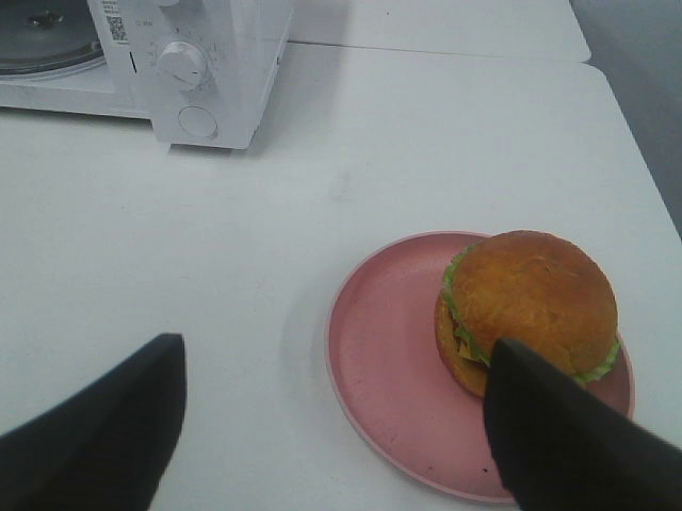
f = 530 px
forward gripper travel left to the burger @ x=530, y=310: 0.167 m
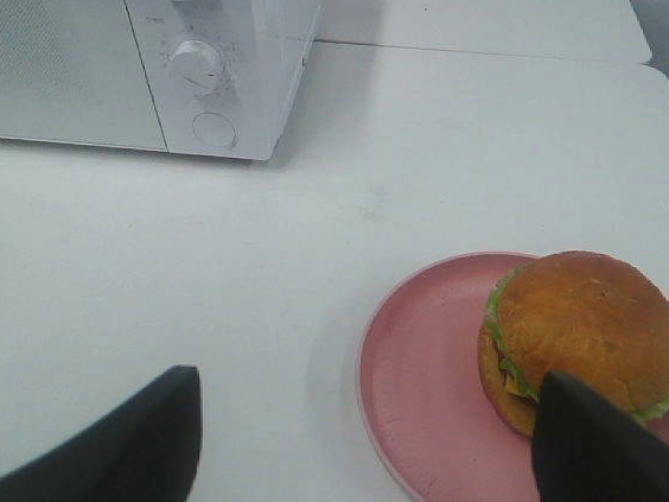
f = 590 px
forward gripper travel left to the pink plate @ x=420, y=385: 0.238 m
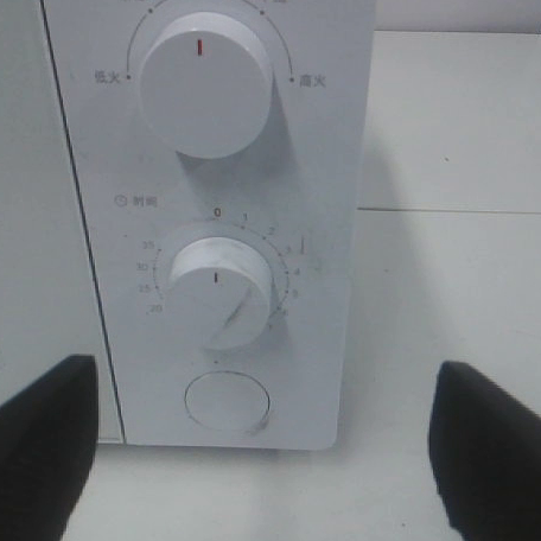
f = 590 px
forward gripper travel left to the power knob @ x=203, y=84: 0.064 m
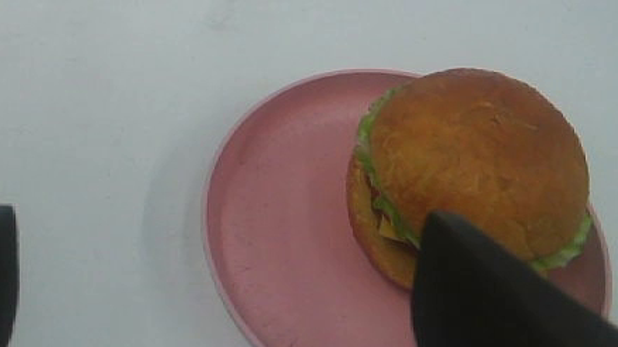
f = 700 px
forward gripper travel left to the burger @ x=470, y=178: 0.167 m
